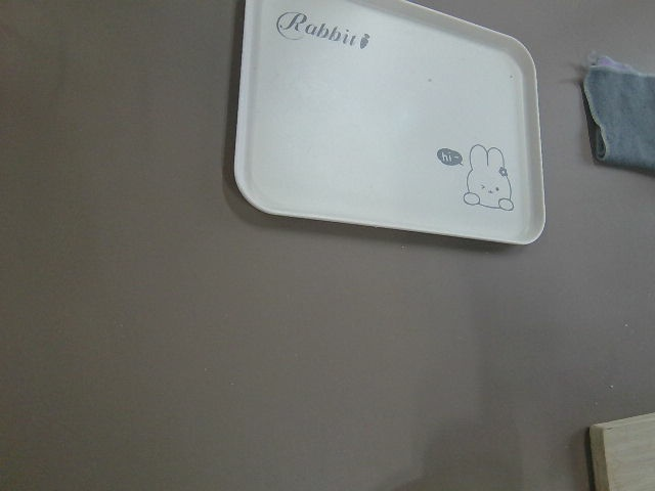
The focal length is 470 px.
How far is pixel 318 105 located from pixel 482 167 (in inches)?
6.83

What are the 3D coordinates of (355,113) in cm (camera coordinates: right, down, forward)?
(2.5, -11.8, 41.7)

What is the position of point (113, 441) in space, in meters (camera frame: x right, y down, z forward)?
(-0.139, 0.126, 0.307)

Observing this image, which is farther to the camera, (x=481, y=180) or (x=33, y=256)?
(x=481, y=180)

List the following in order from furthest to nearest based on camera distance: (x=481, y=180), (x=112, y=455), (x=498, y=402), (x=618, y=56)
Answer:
(x=618, y=56) → (x=481, y=180) → (x=498, y=402) → (x=112, y=455)

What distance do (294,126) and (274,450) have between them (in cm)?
25.3

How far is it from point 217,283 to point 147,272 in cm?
4.9

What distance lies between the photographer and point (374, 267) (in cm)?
40.1

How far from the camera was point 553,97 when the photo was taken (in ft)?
1.702

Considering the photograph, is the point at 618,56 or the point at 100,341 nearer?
the point at 100,341

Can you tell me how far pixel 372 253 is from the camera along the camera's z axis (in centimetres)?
40.2

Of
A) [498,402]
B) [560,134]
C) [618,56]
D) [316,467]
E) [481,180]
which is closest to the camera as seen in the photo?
[316,467]

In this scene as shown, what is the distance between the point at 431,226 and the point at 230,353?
206 millimetres

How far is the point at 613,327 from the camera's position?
0.496m

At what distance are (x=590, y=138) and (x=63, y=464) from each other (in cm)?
57.6

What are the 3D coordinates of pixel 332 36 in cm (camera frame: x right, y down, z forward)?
(0.4, -18.8, 42.2)

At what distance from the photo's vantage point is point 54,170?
0.321 meters

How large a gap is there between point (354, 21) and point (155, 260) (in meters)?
0.278

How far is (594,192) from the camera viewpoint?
1.700ft

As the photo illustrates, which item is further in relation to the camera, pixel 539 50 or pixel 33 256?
pixel 539 50

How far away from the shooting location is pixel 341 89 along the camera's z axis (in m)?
0.416

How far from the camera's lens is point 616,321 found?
49.9 centimetres

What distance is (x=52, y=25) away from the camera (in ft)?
1.102
